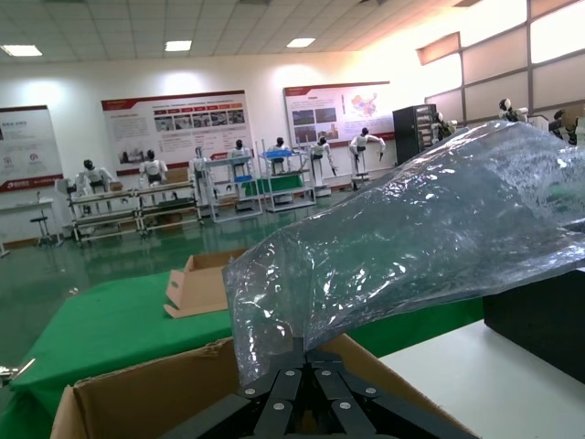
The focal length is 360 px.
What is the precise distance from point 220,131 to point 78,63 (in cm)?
310.9

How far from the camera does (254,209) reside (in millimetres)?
7510

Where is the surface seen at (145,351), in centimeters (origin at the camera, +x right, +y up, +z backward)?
(-30.0, -27.8, -74.2)

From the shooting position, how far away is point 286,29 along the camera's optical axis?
7.29 meters

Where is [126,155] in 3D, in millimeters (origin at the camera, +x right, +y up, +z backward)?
(-3470, 1314, -7575)

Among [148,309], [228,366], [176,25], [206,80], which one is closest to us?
[228,366]

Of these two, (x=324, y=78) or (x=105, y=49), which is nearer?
(x=105, y=49)

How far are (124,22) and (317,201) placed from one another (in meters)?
4.82

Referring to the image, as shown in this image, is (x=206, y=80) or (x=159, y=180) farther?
(x=206, y=80)

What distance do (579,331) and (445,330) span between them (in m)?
0.61

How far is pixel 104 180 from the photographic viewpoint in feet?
21.68

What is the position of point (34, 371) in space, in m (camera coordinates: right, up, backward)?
(-0.509, -0.306, -0.706)

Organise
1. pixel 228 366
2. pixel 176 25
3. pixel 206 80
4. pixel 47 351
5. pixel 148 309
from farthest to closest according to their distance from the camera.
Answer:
1. pixel 206 80
2. pixel 176 25
3. pixel 148 309
4. pixel 47 351
5. pixel 228 366

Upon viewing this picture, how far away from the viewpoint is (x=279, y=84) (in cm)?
865.8

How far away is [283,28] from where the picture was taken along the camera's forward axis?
722.0 cm

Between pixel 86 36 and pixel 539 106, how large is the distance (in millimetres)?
8491

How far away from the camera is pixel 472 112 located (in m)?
8.20

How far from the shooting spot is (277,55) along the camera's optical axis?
8.62 m

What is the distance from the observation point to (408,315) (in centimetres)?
95.8

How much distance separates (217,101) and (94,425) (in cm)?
848.6

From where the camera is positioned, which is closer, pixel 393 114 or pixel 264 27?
pixel 264 27

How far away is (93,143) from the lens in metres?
7.34

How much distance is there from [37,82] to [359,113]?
7069 millimetres
